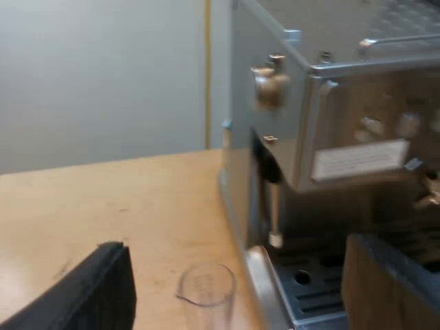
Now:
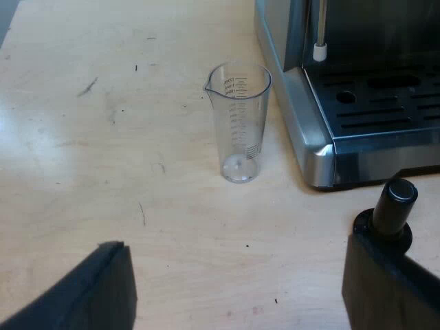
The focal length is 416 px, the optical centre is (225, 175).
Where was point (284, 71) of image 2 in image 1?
[247, 249]
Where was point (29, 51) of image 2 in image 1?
[6, 231]
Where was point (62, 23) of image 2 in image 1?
[40, 198]
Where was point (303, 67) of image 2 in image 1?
[263, 247]
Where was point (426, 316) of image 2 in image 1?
on the gripper
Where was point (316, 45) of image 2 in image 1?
[272, 234]
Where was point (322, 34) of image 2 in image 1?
[275, 227]
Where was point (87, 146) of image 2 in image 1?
out of view
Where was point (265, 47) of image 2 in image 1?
[228, 220]
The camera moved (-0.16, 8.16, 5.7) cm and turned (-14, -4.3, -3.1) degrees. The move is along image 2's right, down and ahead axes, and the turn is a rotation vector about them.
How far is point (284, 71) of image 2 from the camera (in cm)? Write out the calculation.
In image 1: (247, 249)
Lens distortion: small
Without the rotation = (247, 249) rotated by (14, 4.3, 3.1) degrees = (277, 149)
Parallax in y = 149 - 71 = 78 px
Pixels from centre = 149 - 175 = -26 px
Depth = (focal length × move down - pixels from centre × move ahead) / parallax = (416 × 8.16 - (-26) × 5.7) / 78 = (3394.56 - (-148.2)) / 78 = 3542.76 / 78 = 45.4 cm
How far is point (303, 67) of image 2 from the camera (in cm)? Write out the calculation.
In image 1: (263, 247)
Lens distortion: small
Without the rotation = (263, 247) rotated by (14, 4.3, 3.1) degrees = (293, 148)
Parallax in y = 148 - 67 = 81 px
Pixels from centre = 148 - 175 = -27 px
Depth = (focal length × move down - pixels from centre × move ahead) / parallax = (416 × 8.16 - (-27) × 5.7) / 81 = (3394.56 - (-153.9)) / 81 = 3548.46 / 81 = 43.8 cm
